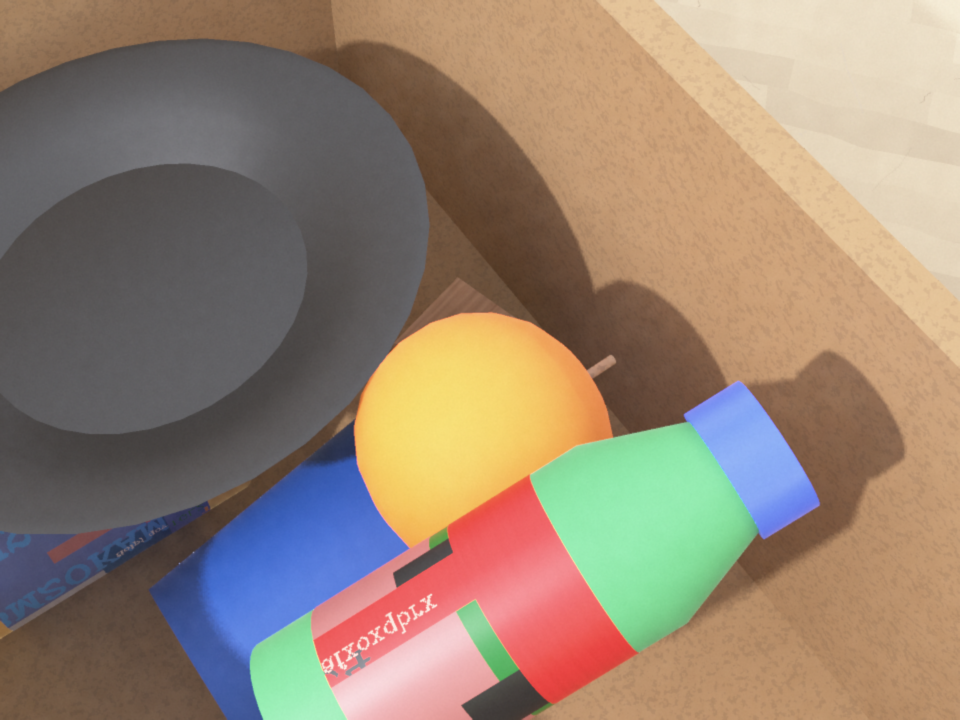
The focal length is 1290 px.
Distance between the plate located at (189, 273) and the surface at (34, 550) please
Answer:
~0.093 metres
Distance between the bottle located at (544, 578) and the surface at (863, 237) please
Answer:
~0.103 metres
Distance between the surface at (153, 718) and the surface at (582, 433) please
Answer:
~0.184 metres
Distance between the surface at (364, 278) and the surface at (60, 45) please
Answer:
~0.150 metres
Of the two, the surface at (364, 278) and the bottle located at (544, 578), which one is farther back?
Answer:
the surface at (364, 278)
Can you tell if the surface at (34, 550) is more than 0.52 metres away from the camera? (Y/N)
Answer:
N
